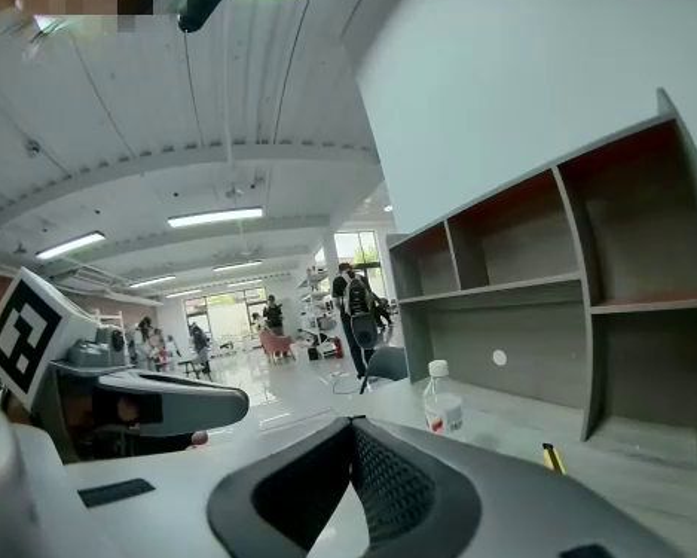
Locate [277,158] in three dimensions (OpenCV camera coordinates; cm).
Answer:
(-78.0, -133.3, 230.3)

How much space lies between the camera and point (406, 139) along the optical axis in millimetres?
882

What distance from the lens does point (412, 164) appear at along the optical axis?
0.875 meters

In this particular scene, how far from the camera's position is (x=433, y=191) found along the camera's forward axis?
2.618ft

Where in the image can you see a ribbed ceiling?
[174, 113]

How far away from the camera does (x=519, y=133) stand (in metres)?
0.465

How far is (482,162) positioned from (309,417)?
2449mm

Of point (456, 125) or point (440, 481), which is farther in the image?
point (456, 125)

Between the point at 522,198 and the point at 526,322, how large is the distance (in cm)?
32.9

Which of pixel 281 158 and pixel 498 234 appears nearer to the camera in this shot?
pixel 498 234

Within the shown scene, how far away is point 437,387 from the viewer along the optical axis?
1.097 feet

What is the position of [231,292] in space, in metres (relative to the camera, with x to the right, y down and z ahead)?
(-2.403, 0.238, 4.309)

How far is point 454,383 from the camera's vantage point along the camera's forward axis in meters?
0.734

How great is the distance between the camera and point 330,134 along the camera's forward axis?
7.792ft

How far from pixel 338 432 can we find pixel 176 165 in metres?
2.718

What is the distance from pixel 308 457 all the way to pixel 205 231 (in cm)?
421.5

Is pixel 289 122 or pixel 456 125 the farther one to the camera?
pixel 289 122

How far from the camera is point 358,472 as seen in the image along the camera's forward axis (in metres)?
0.084
